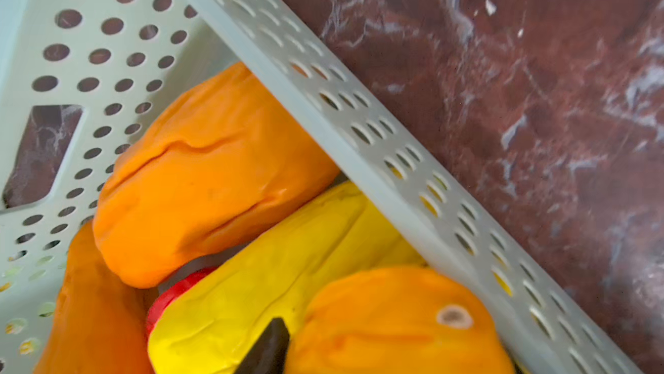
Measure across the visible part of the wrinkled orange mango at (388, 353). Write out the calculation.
True span ≈ 4.4 cm
Edge pixels: (288, 353), (506, 353)
Span in the image = 506 - 288 = 218 px
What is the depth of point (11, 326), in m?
0.214
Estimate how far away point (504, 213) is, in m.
0.148
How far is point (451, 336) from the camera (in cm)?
6.3
